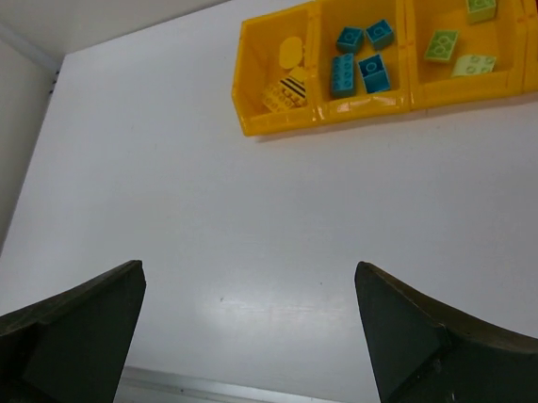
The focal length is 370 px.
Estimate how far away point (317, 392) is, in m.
0.435
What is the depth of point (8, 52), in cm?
86.4
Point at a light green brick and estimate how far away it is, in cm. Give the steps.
Location: (439, 52)
Endpoints: (431, 42), (453, 49)
Size in the image = √((453 - 431)² + (49 - 42)²) = 23 px
Real size ≈ 3.1 cm
Distance = focal length × real size / size in the image = 370 × 3.1 / 23 = 49.9 cm
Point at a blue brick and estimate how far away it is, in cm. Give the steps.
Location: (350, 42)
Endpoints: (338, 38), (363, 42)
Size in the image = √((363 - 338)² + (42 - 38)²) = 25 px
Real size ≈ 3.8 cm
Distance = focal length × real size / size in the image = 370 × 3.8 / 25 = 56.2 cm
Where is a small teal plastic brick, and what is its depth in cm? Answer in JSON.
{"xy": [381, 35], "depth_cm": 53.1}
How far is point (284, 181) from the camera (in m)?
0.545
